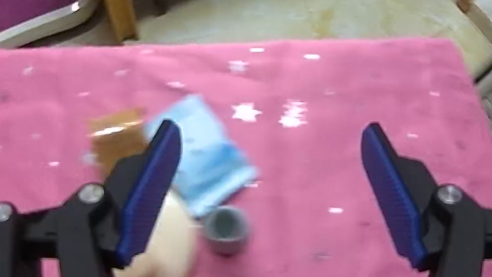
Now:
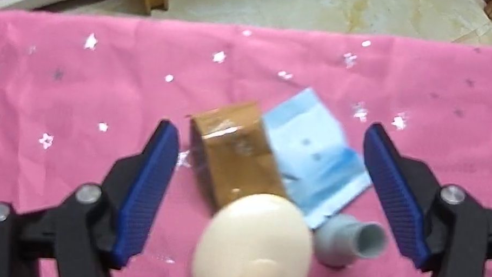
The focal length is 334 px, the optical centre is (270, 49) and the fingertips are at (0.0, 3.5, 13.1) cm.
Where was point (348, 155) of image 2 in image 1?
[228, 151]
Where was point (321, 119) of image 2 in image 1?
[203, 121]
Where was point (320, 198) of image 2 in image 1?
[202, 190]
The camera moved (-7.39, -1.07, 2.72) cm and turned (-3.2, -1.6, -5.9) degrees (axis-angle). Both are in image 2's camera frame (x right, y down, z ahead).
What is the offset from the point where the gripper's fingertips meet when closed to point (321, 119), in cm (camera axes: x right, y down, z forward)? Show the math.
Match in image 1: (203, 121)
Lens distortion: small
Corrected for the turn = (203, 121) rotated by (3.2, 1.6, 5.9) degrees = (207, 95)
Shift in x = 207 - 321 = -114 px
Pixels from centre = 207 - 270 = -63 px
Depth = (focal length * move right - pixels from centre * move ahead) / shift = (334 * (-7.39) - (-63) * 2.72) / (-114) = (-2468.26 - (-171.36)) / (-114) = -2296.9 / (-114) = 20.1 cm
Right of the camera: about 3.2 cm
Down from the camera: about 4.4 cm
From the fingertips = (right, down, depth) - fingertips = (3.2, 4.4, 20.1) - (0.0, 3.5, 13.1) = (3.2, 0.9, 7.0) cm
Between the fingers? no
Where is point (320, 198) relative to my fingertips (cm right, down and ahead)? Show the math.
Match in image 1: (202, 190)
Lens distortion: too large to triangulate
Depth: about 17.5 cm
Right of the camera: about 2.8 cm
Down from the camera: about 8.5 cm
From the fingertips = (right, down, depth) - fingertips = (2.8, 8.5, 17.5) - (0.0, 3.5, 13.1) = (2.8, 5.0, 4.4) cm
Between the fingers? no
